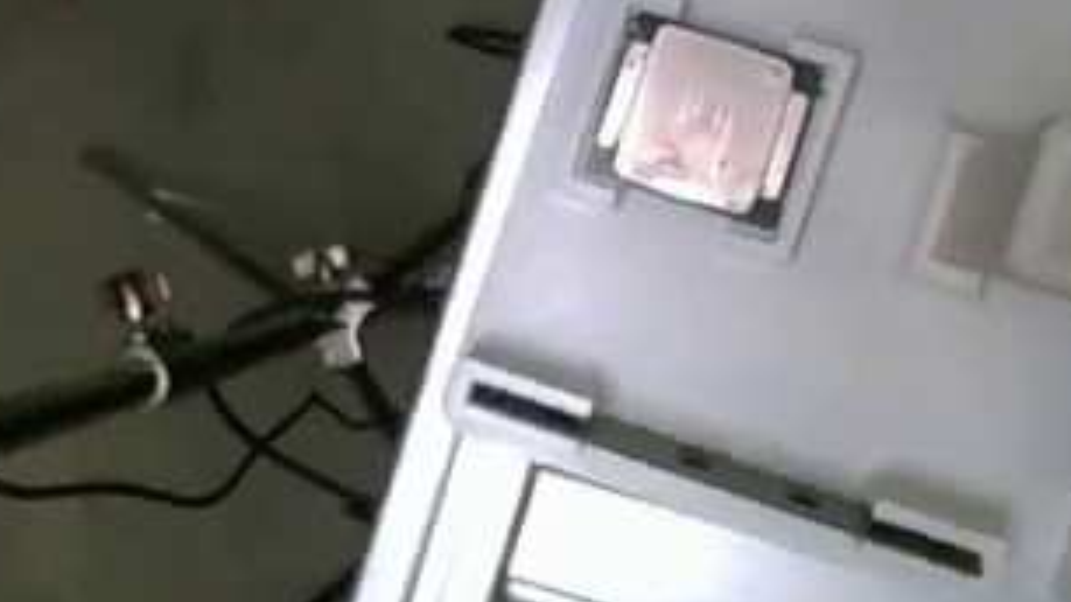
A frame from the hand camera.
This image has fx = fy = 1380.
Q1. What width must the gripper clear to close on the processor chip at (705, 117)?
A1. 5.1 centimetres.

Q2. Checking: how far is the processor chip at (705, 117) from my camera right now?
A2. 35.5 centimetres.

